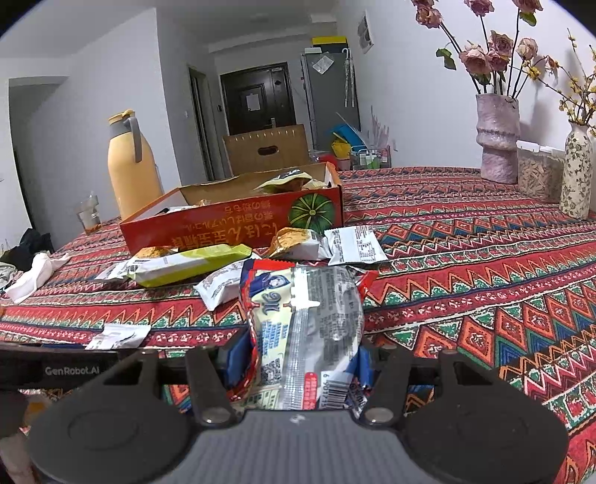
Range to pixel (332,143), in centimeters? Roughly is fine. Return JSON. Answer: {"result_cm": 284}
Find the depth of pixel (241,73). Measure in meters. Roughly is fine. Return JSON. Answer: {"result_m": 3.86}
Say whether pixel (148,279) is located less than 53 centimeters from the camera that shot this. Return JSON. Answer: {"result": true}
